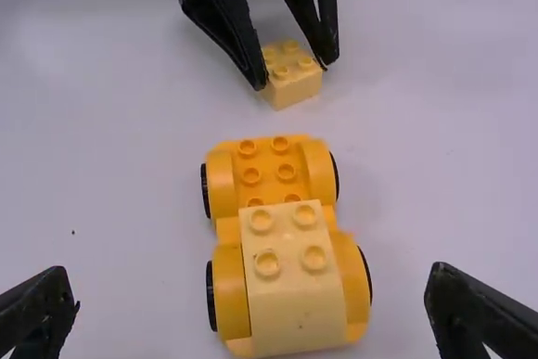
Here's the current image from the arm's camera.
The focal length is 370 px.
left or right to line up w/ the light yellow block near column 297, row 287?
Hmm, right.
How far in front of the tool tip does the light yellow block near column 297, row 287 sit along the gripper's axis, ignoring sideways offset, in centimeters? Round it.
2 centimeters more.
